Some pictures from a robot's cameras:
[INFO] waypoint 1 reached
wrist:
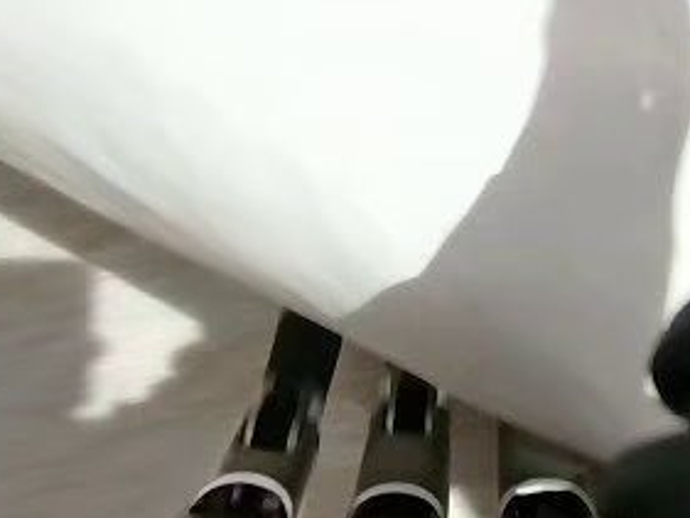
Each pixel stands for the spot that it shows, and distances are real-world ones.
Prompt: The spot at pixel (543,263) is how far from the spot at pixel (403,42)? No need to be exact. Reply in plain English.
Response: I get 5 cm.

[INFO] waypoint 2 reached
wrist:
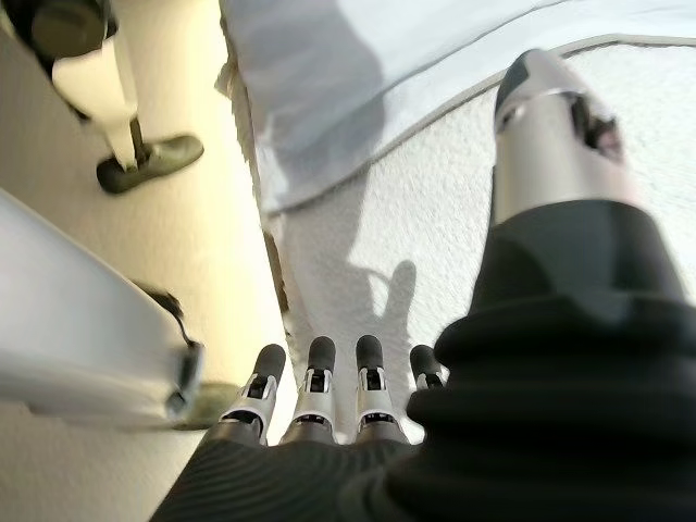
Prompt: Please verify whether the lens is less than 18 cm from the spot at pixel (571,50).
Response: No.

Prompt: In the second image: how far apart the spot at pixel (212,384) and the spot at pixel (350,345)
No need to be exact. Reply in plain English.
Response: The distance is about 34 cm.

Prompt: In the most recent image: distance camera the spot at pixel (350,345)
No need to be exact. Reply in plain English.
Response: Estimated at 30 cm.

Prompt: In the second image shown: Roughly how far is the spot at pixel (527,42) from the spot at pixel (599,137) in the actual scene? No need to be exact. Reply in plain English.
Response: Close to 24 cm.

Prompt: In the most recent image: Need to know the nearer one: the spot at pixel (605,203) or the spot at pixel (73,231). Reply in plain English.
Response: The spot at pixel (605,203) is nearer.

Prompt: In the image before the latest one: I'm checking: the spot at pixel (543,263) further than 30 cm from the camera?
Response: No.

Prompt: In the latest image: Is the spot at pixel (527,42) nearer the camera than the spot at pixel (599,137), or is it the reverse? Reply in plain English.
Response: Closer: the spot at pixel (599,137)

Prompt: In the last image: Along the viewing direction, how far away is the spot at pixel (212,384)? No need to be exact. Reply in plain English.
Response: Around 53 cm.

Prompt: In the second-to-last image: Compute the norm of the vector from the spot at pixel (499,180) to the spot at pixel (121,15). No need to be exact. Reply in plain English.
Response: About 7 cm, straight-line.

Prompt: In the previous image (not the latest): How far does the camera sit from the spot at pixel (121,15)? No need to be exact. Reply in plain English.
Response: It's about 12 cm away.

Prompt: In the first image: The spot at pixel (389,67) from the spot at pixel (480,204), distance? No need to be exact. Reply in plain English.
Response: I'd say 3 cm.

